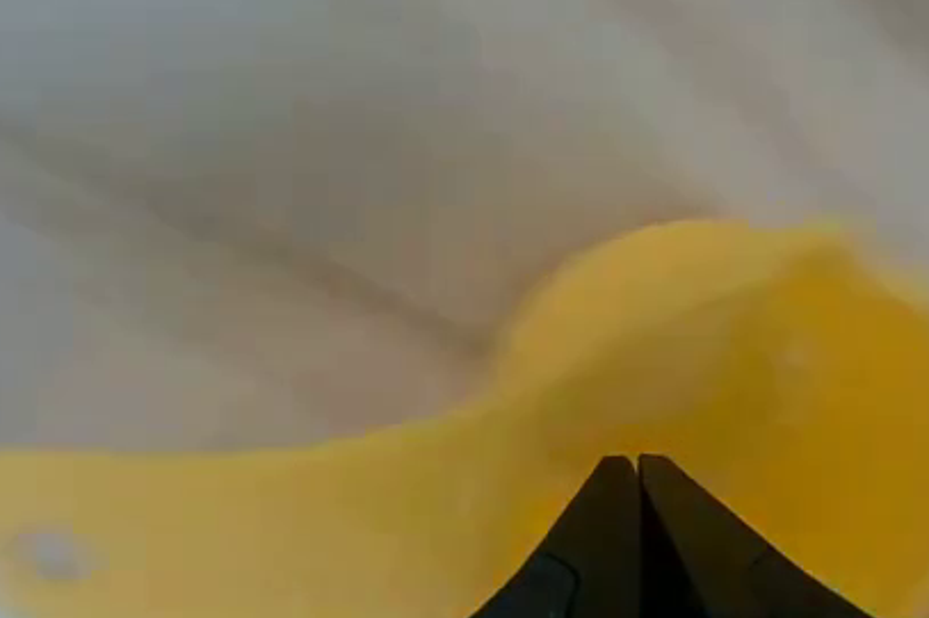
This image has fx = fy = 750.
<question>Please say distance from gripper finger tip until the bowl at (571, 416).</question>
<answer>0.042 m.</answer>
